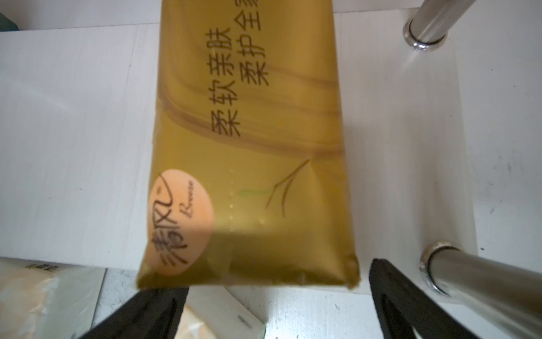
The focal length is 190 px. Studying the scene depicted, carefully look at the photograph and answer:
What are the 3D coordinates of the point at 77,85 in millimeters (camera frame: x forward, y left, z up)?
(176, 183, 70)

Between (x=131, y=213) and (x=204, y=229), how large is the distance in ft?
0.419

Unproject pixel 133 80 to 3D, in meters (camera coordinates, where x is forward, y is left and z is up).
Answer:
(0.171, 0.128, 0.072)

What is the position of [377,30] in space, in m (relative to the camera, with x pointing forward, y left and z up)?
(0.152, -0.082, 0.102)

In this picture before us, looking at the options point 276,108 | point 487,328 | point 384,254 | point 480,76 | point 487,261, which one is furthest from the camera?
point 480,76

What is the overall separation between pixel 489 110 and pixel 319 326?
0.895ft

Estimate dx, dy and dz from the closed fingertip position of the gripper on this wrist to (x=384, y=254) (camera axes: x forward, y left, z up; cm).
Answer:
(3.2, -7.3, -0.5)

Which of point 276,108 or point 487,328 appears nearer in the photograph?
point 276,108

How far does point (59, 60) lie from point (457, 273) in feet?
1.154

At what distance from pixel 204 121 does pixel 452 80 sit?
178 millimetres

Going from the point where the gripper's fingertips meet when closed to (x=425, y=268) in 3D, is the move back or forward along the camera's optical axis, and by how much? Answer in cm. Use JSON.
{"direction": "forward", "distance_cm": 2.6}

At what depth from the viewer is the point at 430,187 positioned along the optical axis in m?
0.130

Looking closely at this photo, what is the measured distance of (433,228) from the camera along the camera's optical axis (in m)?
0.126

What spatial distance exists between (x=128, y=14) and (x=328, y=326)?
1.430ft

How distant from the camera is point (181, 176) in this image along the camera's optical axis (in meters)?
0.064

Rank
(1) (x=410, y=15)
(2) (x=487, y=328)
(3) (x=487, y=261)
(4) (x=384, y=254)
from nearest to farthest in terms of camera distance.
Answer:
(3) (x=487, y=261)
(4) (x=384, y=254)
(1) (x=410, y=15)
(2) (x=487, y=328)

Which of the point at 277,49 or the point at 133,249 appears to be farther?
the point at 133,249

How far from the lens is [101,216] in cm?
15.1

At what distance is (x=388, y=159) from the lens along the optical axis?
13.5 centimetres

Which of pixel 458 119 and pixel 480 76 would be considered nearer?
pixel 458 119

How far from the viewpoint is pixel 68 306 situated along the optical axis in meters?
0.169

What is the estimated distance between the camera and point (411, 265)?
125 millimetres

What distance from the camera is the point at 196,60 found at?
7.2cm

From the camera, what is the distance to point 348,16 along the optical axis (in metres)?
0.156

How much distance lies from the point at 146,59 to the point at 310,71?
17.5cm

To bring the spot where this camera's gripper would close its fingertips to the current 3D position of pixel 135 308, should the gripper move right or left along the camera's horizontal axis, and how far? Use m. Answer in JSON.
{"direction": "left", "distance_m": 0.049}

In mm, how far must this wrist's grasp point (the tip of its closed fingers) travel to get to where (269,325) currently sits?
132
